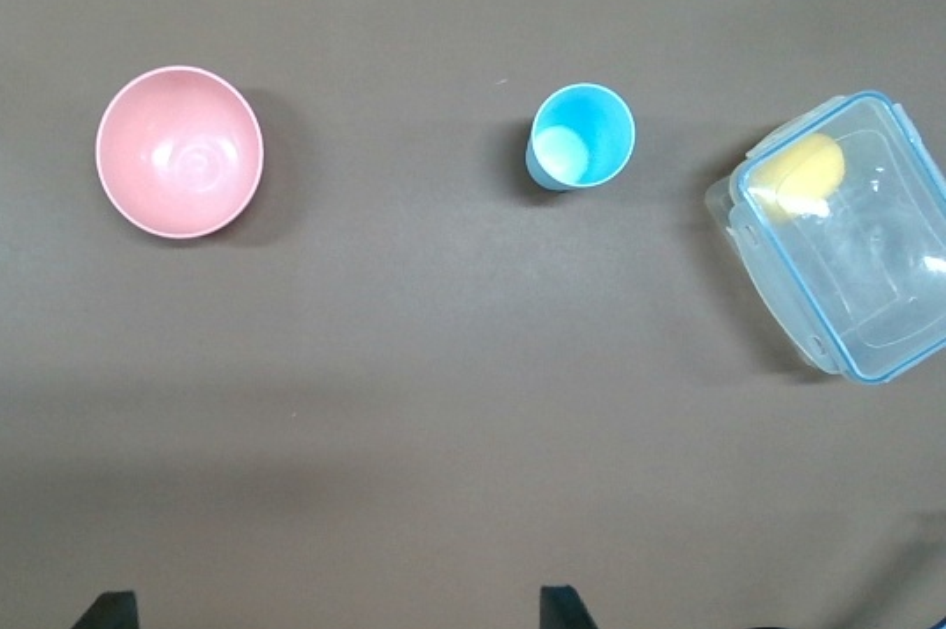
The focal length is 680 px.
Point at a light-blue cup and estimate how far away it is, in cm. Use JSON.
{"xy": [584, 134], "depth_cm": 56.6}
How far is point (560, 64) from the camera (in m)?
0.58
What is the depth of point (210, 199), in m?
0.58
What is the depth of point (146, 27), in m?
0.58
